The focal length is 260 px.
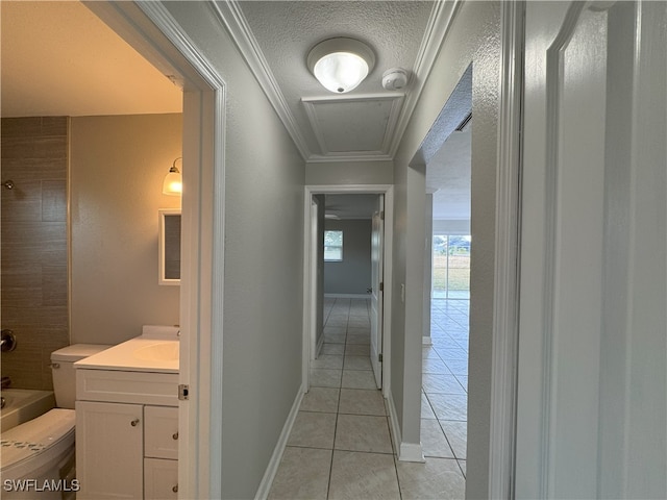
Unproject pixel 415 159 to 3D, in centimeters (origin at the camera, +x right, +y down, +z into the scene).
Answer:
(53, -59, 171)

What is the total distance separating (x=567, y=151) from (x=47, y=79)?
2481mm

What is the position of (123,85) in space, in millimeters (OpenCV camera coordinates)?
(-1290, -1008, 1609)

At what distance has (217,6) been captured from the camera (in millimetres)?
934

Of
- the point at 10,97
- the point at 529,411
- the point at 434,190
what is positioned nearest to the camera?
the point at 529,411

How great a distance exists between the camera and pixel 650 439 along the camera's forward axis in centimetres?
32

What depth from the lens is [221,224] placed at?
1.02 meters

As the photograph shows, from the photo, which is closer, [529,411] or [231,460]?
[529,411]

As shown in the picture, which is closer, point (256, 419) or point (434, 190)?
point (256, 419)

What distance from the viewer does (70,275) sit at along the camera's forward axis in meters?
1.93

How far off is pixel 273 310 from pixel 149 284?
1030 millimetres

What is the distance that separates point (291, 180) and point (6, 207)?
6.78 ft

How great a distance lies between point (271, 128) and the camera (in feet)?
5.32

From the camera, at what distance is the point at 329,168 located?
2662 millimetres

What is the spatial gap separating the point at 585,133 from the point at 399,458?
2.19 metres

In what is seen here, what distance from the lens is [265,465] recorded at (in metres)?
1.58

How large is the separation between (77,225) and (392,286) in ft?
8.45

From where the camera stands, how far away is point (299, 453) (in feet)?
6.20

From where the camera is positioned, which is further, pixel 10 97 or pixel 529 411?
pixel 10 97

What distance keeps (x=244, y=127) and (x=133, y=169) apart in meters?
1.28

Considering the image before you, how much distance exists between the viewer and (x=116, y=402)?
140 cm

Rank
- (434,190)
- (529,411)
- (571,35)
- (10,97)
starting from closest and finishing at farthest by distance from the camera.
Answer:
(571,35), (529,411), (10,97), (434,190)

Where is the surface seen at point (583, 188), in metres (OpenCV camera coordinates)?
(0.41, -0.10, 0.43)
